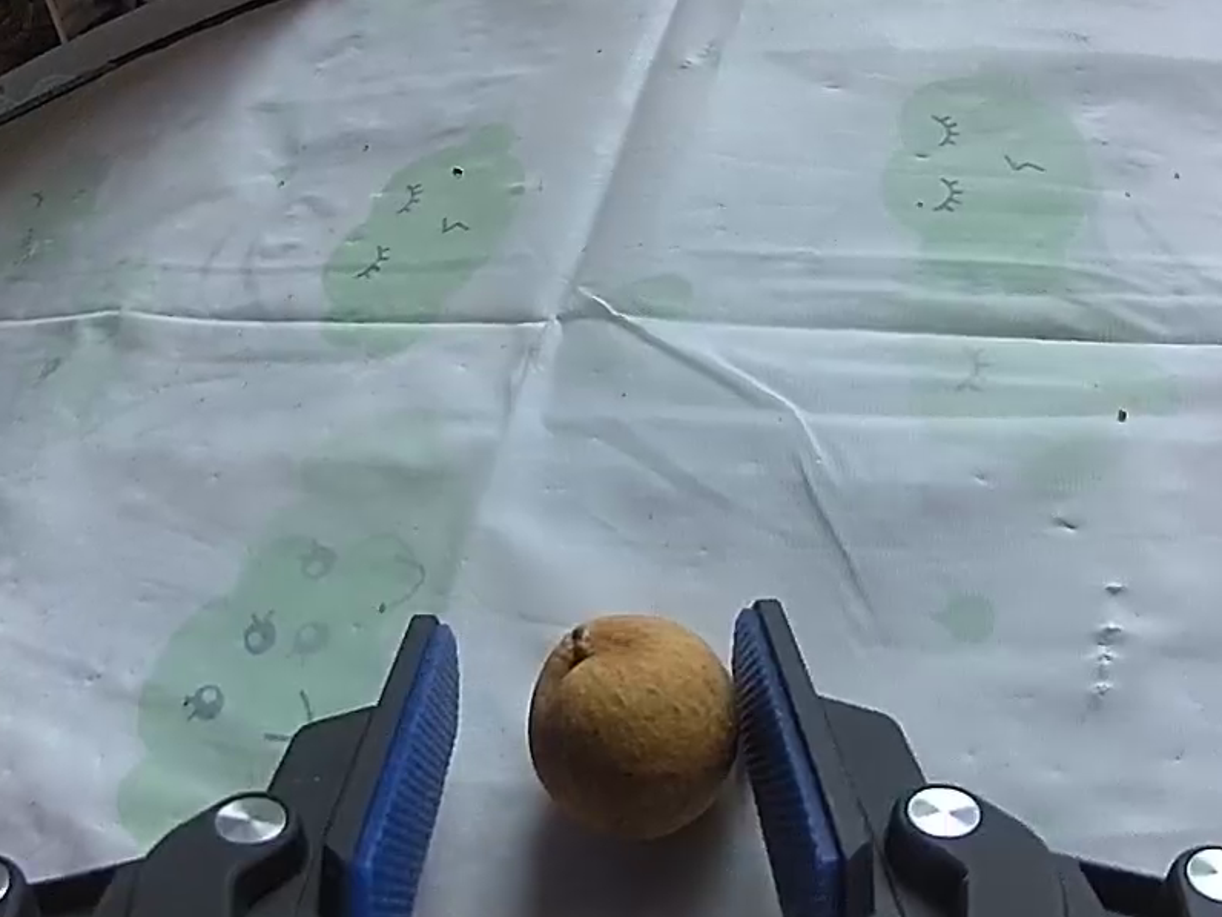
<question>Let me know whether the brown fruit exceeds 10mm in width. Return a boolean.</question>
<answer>true</answer>
